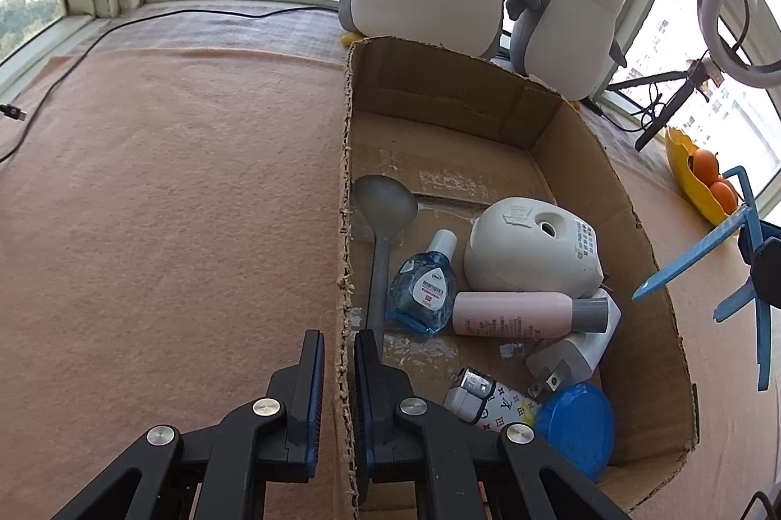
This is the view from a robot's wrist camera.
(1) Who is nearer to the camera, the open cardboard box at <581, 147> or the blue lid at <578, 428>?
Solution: blue lid
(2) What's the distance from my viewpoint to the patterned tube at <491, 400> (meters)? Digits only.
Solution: 0.126
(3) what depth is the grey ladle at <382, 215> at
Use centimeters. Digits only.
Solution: 17.8
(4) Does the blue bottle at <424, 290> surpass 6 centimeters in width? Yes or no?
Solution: no
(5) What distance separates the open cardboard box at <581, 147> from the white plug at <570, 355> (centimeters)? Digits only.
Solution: 15.4
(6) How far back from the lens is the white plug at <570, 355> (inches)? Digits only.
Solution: 4.7
